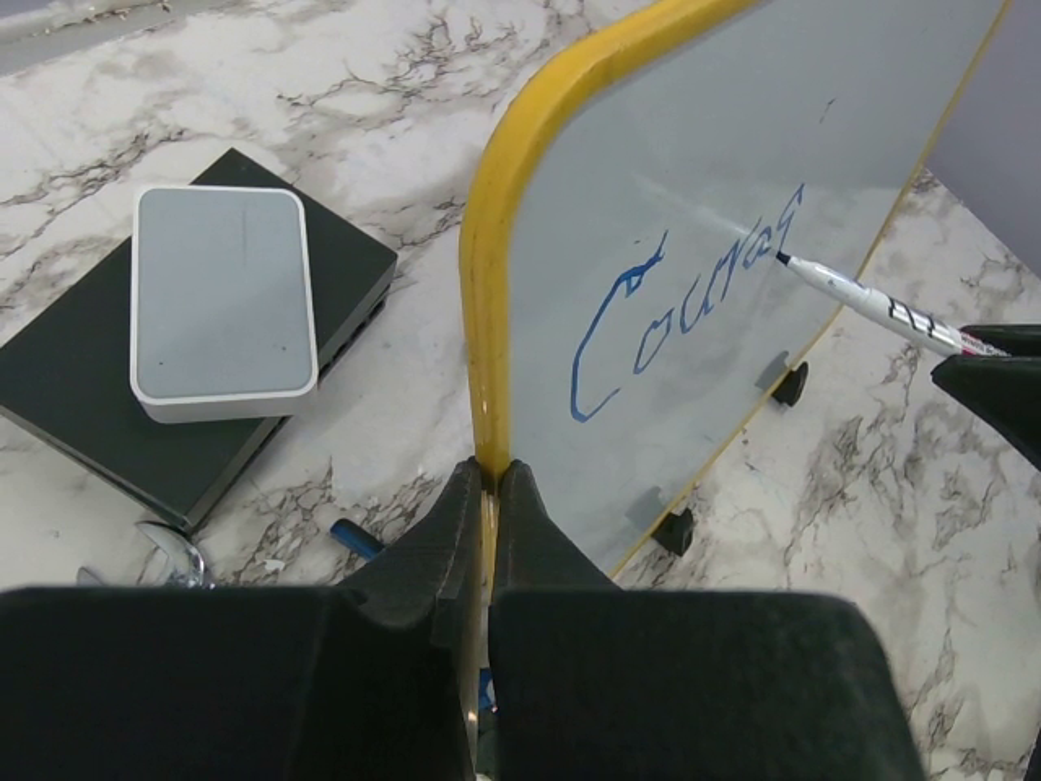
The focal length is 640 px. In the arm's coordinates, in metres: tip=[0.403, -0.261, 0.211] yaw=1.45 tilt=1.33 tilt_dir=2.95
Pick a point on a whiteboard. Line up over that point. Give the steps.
Whiteboard: at (778, 130)
Where the gripper would land: (496, 479)
Offset right in the picture ~ 0.053 m
Offset up in the picture ~ 0.075 m
Picture right, in the arm's axes = (cos(yaw), sin(yaw)) = (cos(1.45), sin(1.45)) = (0.121, 0.993)
Picture up, in the arm's axes = (-sin(yaw), cos(yaw)) = (-0.993, 0.121)
Move = offset right * picture right + offset up * picture up = 0.053 * (0.121, 0.993) + 0.075 * (-0.993, 0.121) = (-0.068, 0.062) m
Goal = tip + move = (0.403, -0.261) + (-0.068, 0.062) = (0.335, -0.199) m
Length of the move = sqrt((-0.068)**2 + 0.062**2) = 0.092 m
Already lined up (within 0.02 m)? 0.092 >= 0.02, so no
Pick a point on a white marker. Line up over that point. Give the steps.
White marker: at (869, 301)
Where the gripper would land: (496, 479)
Offset right in the picture ~ 0.131 m
Offset up in the picture ~ 0.076 m
Picture right, in the arm's axes = (cos(yaw), sin(yaw)) = (cos(1.45), sin(1.45)) = (0.121, 0.993)
Picture up, in the arm's axes = (-sin(yaw), cos(yaw)) = (-0.993, 0.121)
Move = offset right * picture right + offset up * picture up = 0.131 * (0.121, 0.993) + 0.076 * (-0.993, 0.121) = (-0.060, 0.139) m
Goal = tip + move = (0.403, -0.261) + (-0.060, 0.139) = (0.343, -0.122) m
Length of the move = sqrt((-0.060)**2 + 0.139**2) = 0.151 m
Already lined up (within 0.02 m)? 0.151 >= 0.02, so no
